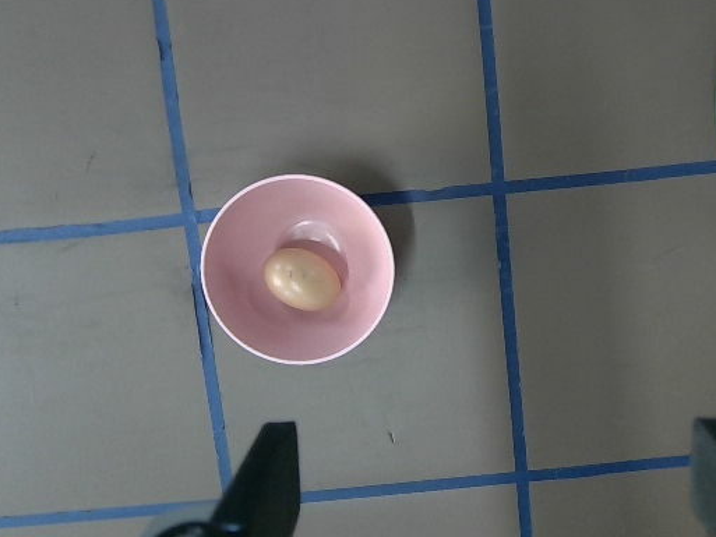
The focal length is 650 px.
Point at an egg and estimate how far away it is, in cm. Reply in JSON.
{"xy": [299, 275], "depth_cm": 47.2}
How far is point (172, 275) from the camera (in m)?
0.507
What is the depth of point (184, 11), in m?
0.481
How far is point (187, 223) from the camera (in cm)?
50.2
